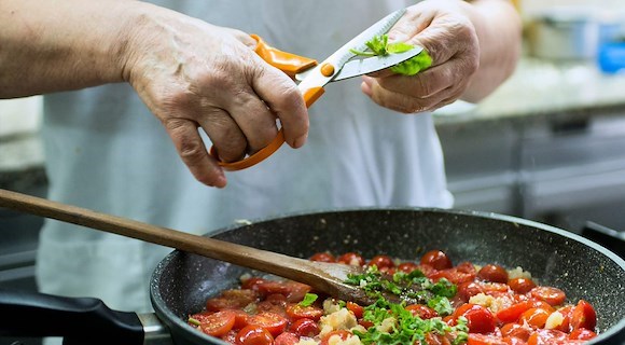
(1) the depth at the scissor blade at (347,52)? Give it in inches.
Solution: I'd estimate 39.3 in.
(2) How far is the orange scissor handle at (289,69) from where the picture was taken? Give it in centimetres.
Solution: It's 102.2 cm away.
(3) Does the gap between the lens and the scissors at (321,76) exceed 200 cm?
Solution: no
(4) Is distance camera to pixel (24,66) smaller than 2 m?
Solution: yes
